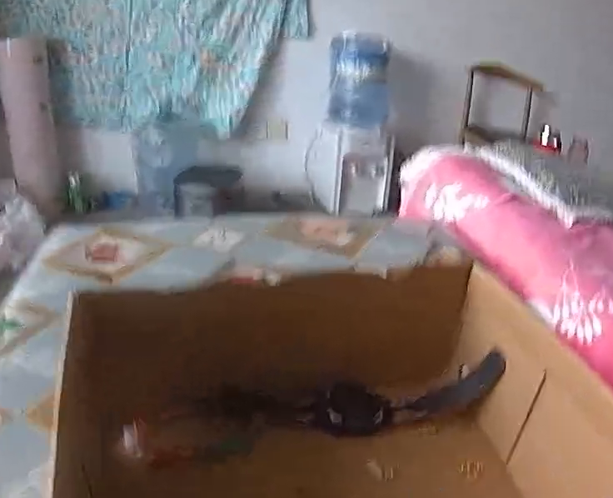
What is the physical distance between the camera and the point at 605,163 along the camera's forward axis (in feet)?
8.331

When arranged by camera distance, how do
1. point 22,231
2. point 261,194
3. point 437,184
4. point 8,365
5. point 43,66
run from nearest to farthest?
1. point 8,365
2. point 437,184
3. point 22,231
4. point 43,66
5. point 261,194

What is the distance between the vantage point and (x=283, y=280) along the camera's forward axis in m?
0.358

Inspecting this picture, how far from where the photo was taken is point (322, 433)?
36.2cm

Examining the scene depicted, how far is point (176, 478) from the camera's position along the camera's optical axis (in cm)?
30.9

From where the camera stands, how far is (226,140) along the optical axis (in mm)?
2164

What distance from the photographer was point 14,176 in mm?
1865

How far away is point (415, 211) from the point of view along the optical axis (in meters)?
0.981

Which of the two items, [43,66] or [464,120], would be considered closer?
[43,66]

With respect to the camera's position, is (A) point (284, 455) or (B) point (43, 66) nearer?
(A) point (284, 455)

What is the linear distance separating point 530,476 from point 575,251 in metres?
0.453

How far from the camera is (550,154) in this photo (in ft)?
3.189

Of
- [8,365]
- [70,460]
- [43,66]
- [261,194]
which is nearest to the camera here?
[70,460]

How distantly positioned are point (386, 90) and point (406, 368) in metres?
1.799

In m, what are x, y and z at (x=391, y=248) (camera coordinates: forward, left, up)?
(0.687, -0.115, 0.004)

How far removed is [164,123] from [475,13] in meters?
1.491

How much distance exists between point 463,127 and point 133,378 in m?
2.264

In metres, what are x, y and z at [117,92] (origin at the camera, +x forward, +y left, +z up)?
(1.972, 0.735, 0.685)

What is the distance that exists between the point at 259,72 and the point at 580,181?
58.10 inches

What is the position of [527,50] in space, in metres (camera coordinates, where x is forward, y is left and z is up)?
(2.222, -1.108, 1.009)

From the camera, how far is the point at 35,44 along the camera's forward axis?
166.5 centimetres

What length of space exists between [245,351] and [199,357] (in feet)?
0.112

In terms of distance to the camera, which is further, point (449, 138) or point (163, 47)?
point (449, 138)
